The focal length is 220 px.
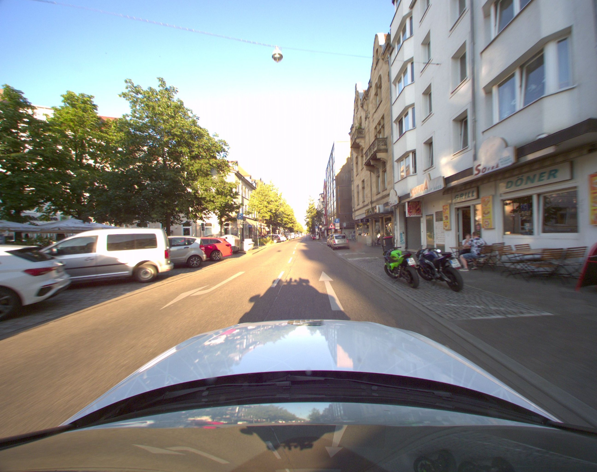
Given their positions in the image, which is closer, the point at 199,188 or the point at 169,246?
the point at 169,246

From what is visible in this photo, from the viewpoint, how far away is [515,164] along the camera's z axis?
6.57 metres

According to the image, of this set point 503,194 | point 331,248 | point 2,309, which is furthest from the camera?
point 331,248

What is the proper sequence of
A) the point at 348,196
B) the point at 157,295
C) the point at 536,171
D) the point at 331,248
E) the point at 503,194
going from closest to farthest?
the point at 157,295
the point at 536,171
the point at 503,194
the point at 331,248
the point at 348,196

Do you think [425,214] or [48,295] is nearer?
[48,295]

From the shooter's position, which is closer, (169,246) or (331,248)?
(169,246)

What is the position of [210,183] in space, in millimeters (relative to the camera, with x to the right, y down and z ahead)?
(-5699, -3117, 13860)

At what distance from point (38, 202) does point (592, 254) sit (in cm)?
2857

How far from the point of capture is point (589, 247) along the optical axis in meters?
4.68

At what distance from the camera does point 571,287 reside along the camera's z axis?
508 cm

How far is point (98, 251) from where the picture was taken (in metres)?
6.81

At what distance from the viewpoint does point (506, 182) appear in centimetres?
766

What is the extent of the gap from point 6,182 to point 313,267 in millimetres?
19532

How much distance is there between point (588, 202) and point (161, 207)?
17203 mm

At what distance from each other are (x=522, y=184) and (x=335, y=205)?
47.4 m

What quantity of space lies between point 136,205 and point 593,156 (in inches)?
677

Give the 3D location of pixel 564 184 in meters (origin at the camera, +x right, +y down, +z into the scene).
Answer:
(7.04, -1.34, 6.01)

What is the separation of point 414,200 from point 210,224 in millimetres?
31895

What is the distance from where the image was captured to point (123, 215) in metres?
11.9

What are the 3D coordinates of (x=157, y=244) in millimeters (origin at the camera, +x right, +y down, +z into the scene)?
(-5008, 327, 7702)

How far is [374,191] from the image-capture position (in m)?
22.5

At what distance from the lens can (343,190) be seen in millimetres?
51766

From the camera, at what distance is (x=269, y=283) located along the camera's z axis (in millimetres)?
7284
